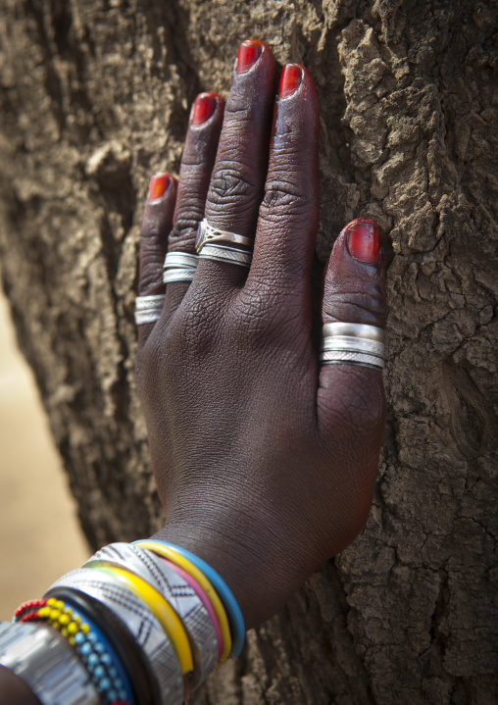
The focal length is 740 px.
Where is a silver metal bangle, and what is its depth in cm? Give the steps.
Location: (174, 599)
Opposite edges: (124, 543), (217, 662)
Size in the image = √((217 - 124)² + (662 - 543)²) = 151 px
True size ≈ 5.6 cm
Depth = focal length · true size / size in the image = 740 · 5.6 / 151 = 27.4 cm
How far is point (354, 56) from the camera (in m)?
0.330
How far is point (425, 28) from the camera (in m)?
0.320
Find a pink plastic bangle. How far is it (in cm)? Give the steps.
Location: (202, 599)
Opposite edges: (161, 556), (221, 657)
Size in the image = √((221 - 161)² + (657 - 556)²) = 117 px
True size ≈ 4.4 cm
Depth = focal length · true size / size in the image = 740 · 4.4 / 117 = 27.8 cm
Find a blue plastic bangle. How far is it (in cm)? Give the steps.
Location: (222, 594)
Opposite edges: (157, 538), (243, 644)
Size in the image = √((243 - 157)² + (644 - 538)²) = 136 px
True size ≈ 5.2 cm
Depth = focal length · true size / size in the image = 740 · 5.2 / 136 = 28.3 cm
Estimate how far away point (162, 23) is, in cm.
38.6
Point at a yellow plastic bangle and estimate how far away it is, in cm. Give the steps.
Location: (204, 586)
Opposite edges: (152, 540), (230, 650)
Size in the image = √((230 - 152)² + (650 - 540)²) = 135 px
True size ≈ 5.1 cm
Depth = focal length · true size / size in the image = 740 · 5.1 / 135 = 28.0 cm
